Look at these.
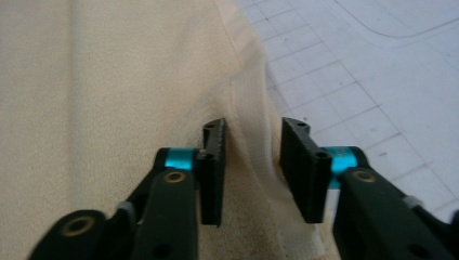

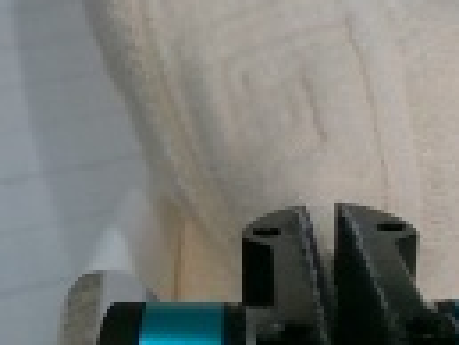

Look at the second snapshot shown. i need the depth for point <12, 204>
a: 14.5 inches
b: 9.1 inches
b
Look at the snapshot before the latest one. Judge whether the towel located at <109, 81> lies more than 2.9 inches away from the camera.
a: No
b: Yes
b
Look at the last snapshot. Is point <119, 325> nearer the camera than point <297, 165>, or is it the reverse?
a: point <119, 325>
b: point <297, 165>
a
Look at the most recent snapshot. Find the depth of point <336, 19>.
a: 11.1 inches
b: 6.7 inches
b
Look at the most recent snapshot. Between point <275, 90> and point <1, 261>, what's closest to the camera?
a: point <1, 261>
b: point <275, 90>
b
